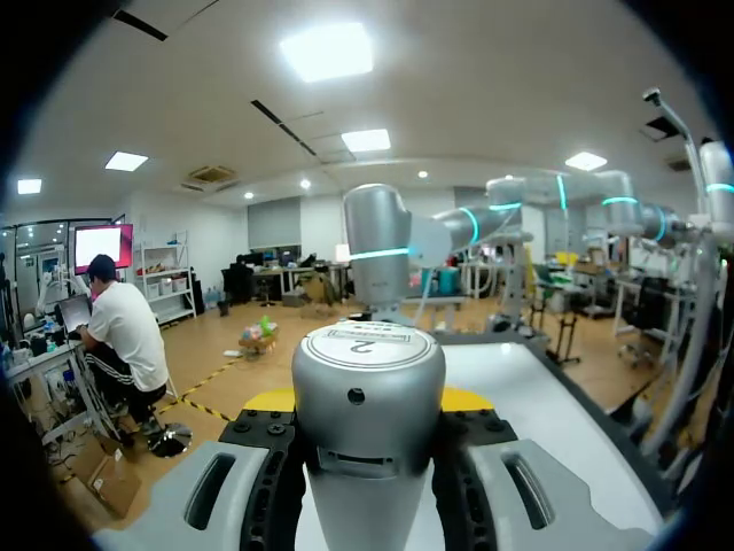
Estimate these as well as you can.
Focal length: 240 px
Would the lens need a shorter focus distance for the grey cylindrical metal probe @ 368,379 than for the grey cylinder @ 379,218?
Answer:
Yes
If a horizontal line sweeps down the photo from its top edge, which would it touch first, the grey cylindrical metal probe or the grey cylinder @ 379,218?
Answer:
The grey cylinder
